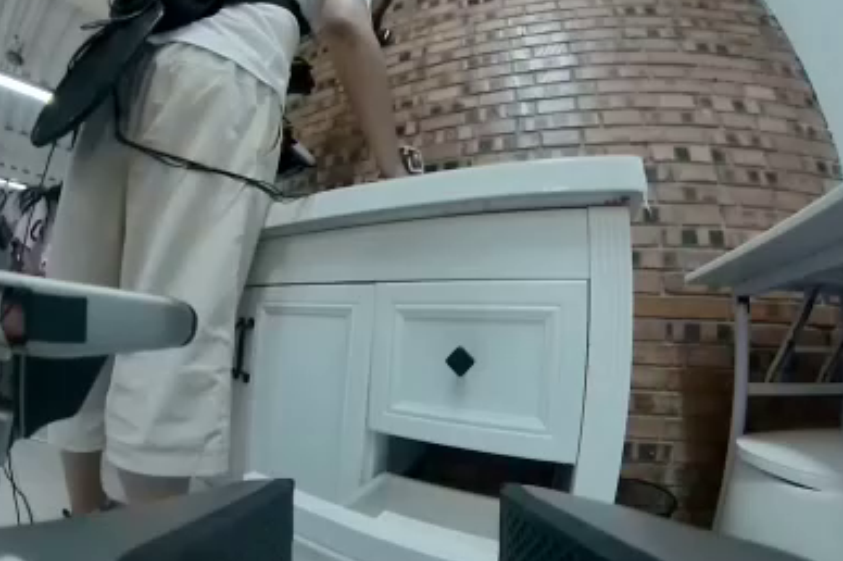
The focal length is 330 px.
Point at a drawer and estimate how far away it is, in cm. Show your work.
Pixel: (481, 364)
Endpoints: (374, 358), (582, 372)
Span in the image = √((582 − 374)² + (372 − 358)²) = 208 px
True span ≈ 27.5 cm
Depth = focal length × true span ÷ span in the image = 330 × 27.5 ÷ 208 = 43.6 cm
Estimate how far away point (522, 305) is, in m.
0.385
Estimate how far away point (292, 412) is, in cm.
54.7
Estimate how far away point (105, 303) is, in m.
0.114
